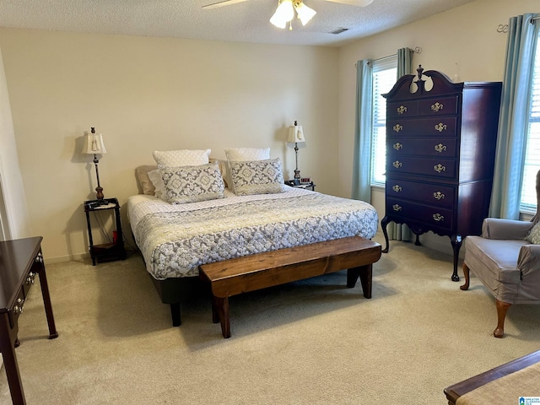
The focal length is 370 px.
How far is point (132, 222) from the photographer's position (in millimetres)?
3631

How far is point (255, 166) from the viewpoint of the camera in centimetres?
401

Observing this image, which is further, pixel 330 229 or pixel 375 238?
pixel 375 238

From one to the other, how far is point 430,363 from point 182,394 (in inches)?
55.2

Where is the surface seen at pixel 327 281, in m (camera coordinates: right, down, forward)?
(0.52, 0.71, 3.31)

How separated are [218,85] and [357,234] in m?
2.59

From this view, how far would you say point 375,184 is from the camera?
191 inches

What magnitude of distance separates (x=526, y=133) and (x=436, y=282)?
1.47 meters

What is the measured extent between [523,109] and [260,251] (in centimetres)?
248

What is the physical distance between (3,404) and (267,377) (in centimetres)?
136

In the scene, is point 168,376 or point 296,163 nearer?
point 168,376

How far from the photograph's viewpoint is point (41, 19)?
11.1 ft

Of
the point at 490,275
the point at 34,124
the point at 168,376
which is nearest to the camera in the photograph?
the point at 168,376

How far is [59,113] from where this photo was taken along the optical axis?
389cm

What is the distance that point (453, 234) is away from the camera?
3275mm

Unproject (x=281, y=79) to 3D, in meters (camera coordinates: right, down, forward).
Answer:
(0.15, -1.64, 4.88)

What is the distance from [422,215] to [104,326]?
2.93 m

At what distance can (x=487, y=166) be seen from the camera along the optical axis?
3336 mm

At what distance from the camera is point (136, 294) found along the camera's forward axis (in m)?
3.17

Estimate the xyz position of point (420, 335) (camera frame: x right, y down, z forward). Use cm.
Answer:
(99, 87, 240)

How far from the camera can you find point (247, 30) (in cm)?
405

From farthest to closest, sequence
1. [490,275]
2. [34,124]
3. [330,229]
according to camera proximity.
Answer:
[34,124] → [330,229] → [490,275]

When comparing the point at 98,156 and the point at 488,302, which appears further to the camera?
the point at 98,156
